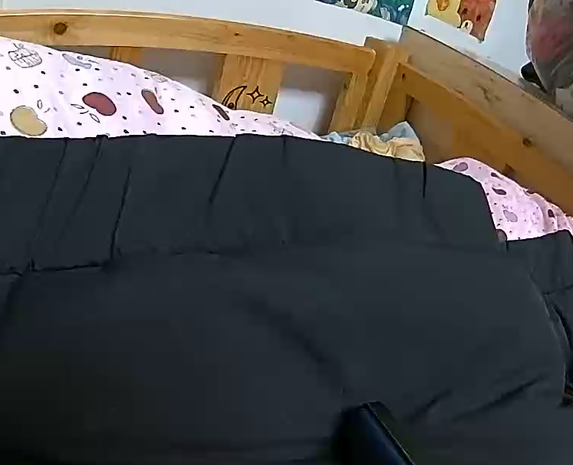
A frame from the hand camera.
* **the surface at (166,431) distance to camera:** 0.104 m
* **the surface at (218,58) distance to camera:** 0.762 m
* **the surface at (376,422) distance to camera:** 0.108 m
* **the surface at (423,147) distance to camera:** 0.900 m
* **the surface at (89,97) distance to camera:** 0.246 m
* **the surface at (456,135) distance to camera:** 0.825 m
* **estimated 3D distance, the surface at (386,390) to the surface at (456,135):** 0.782 m
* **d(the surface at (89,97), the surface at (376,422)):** 0.229 m
